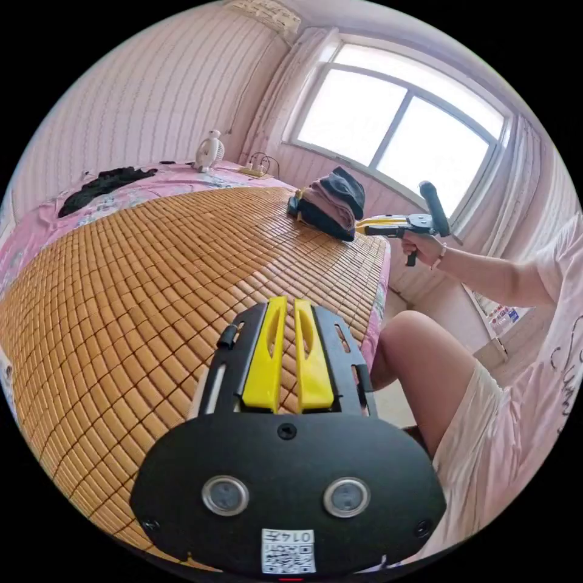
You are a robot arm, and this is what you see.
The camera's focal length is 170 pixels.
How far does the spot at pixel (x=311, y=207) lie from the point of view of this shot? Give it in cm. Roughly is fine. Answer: Its depth is about 66 cm.
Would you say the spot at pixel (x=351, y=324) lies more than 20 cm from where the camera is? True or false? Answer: true
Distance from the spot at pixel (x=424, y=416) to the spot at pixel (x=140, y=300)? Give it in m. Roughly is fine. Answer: Roughly 0.64 m.
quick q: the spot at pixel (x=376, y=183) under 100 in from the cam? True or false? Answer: true
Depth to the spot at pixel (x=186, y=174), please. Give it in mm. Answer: 812 mm or so.
